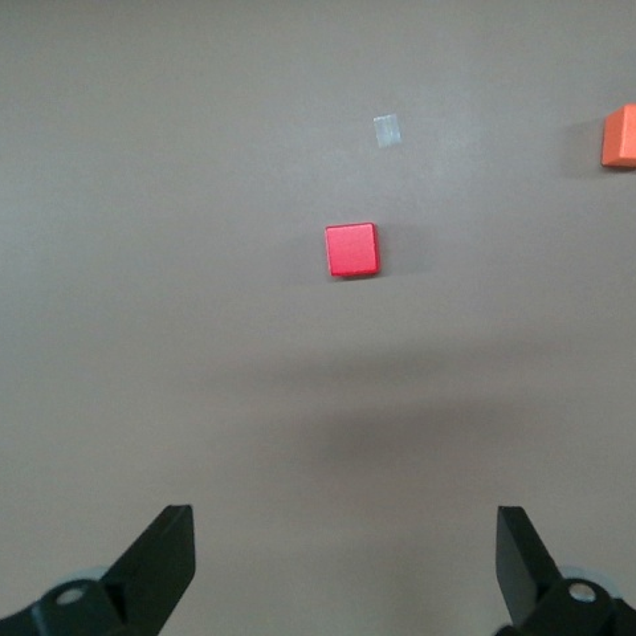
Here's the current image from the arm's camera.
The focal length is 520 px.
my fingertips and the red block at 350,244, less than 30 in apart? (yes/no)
yes
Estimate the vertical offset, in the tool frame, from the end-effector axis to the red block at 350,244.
4.3 in up
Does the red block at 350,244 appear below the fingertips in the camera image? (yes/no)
no
